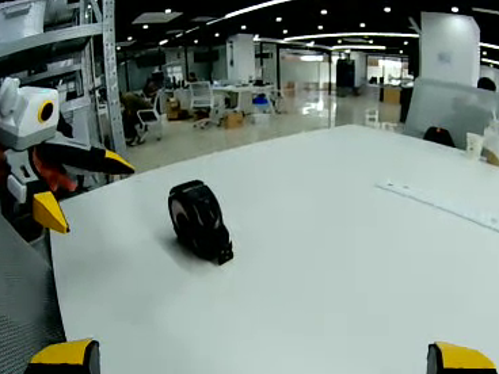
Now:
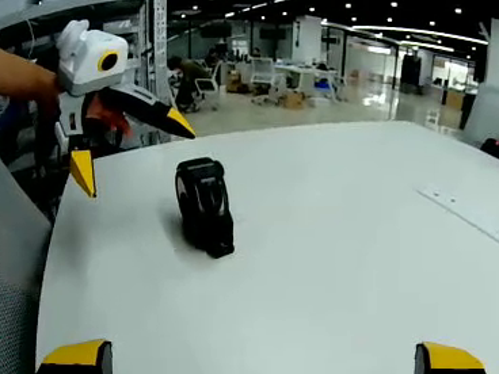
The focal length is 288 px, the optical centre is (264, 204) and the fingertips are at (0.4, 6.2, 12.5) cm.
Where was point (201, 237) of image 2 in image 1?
[203, 249]
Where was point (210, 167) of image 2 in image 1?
[202, 187]
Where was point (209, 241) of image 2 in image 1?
[211, 251]
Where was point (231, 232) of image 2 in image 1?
[228, 241]
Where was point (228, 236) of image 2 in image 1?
[226, 244]
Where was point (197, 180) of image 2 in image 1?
[194, 200]
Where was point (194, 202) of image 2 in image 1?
[194, 219]
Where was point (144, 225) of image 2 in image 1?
[143, 248]
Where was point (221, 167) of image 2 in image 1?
[207, 187]
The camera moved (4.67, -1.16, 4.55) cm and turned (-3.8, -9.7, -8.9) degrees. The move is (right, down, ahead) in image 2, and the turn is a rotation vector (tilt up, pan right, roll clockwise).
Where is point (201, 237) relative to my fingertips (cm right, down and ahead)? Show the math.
Same point in image 1: (203, 249)
Lens distortion: small
Corrected for the turn = (203, 249) rotated by (3.8, 9.7, 8.9) degrees = (248, 223)
Shift in x = 248 - 201 = 47 px
Pixels from centre = 248 - 264 = -16 px
Depth = (focal length * move right - pixels from centre * move ahead) / shift = (288 * 4.67 - (-16) * 4.55) / 47 = (1344.96 - (-72.8)) / 47 = 1417.76 / 47 = 30.2 cm
Right of the camera: about -6.7 cm
Down from the camera: about 3.5 cm
From the fingertips = (right, down, depth) - fingertips = (-6.7, 3.5, 30.2) - (0.4, 6.2, 12.5) = (-7.1, -2.7, 17.7) cm
If I closed now, would that point be between the fingertips? no
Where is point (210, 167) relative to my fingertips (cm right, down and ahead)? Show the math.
Same point in image 1: (202, 187)
Lens distortion: small
Corrected for the turn = (202, 187) rotated by (3.8, 9.7, 8.9) degrees = (256, 163)
Shift in x = 256 - 210 = 46 px
Pixels from centre = 256 - 264 = -8 px
Depth = (focal length * move right - pixels from centre * move ahead) / shift = (288 * 4.67 - (-8) * 4.55) / 46 = (1344.96 - (-36.4)) / 46 = 1381.36 / 46 = 30.0 cm
Right of the camera: about -5.7 cm
Down from the camera: about -4.0 cm
From the fingertips = (right, down, depth) - fingertips = (-5.7, -4.0, 30.0) - (0.4, 6.2, 12.5) = (-6.1, -10.2, 17.5) cm
If I closed now, would that point be between the fingertips? no
